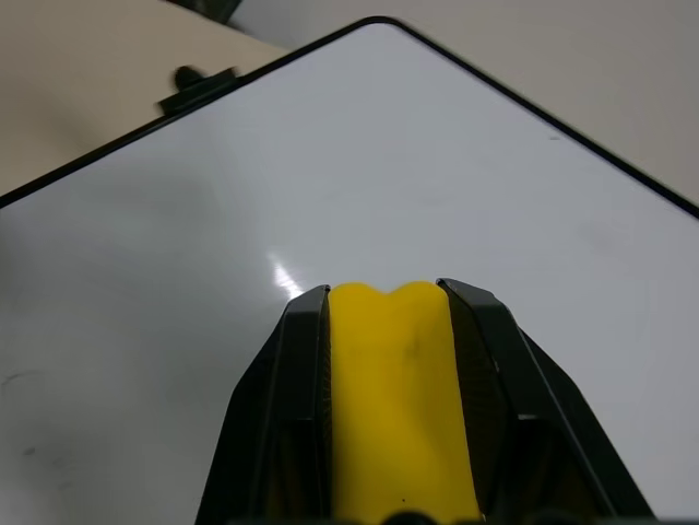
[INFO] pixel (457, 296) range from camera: 9.1 centimetres
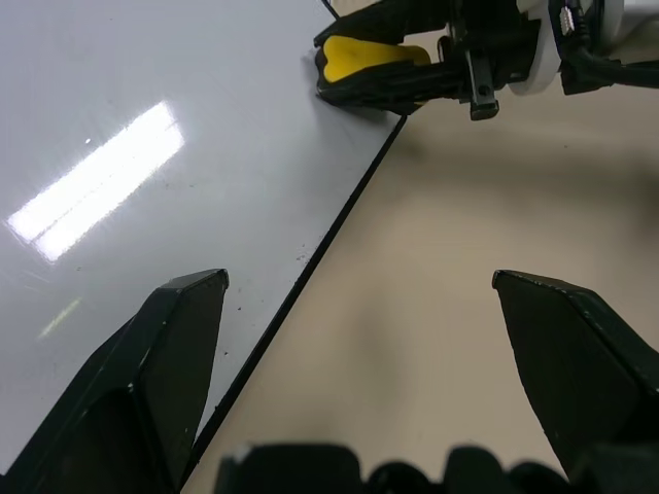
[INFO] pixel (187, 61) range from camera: 17.8 centimetres
